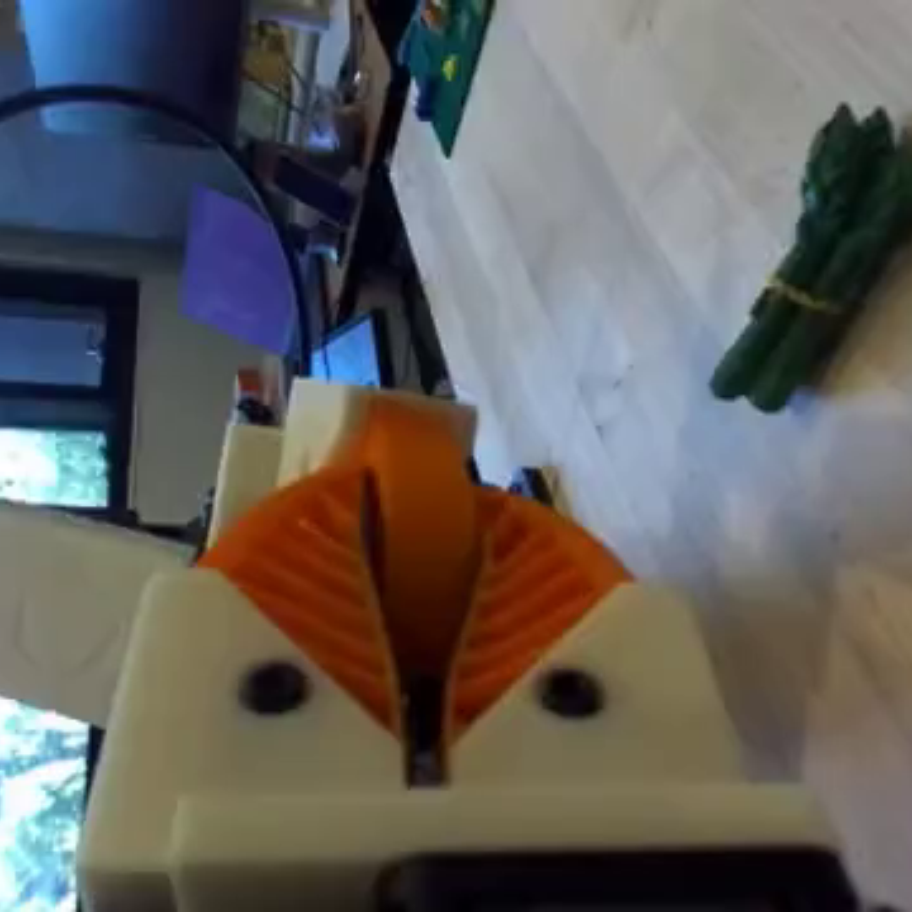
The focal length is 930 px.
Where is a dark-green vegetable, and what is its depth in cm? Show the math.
Position in the image: (832, 252)
Opposite edges: (773, 411), (895, 132)
Size in pixels = sqrt((895 - 773)^2 + (411 - 132)^2) = 305 px
Physical size ≈ 9.0 cm
Distance = focal length * physical size / size in pixels = 930 * 9.0 / 305 = 27.4 cm
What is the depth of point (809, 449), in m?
0.305
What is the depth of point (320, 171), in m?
1.511
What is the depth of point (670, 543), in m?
0.382
